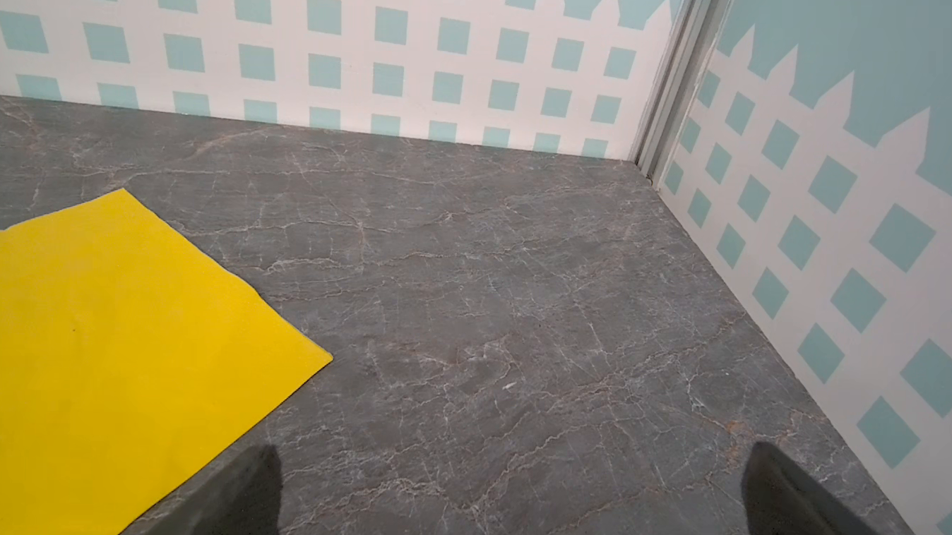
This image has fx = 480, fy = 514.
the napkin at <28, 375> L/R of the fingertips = left
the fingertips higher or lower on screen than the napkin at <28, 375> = lower
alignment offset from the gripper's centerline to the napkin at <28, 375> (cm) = 21.3 to the left; 7.0 down
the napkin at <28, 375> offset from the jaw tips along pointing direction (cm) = 9.8
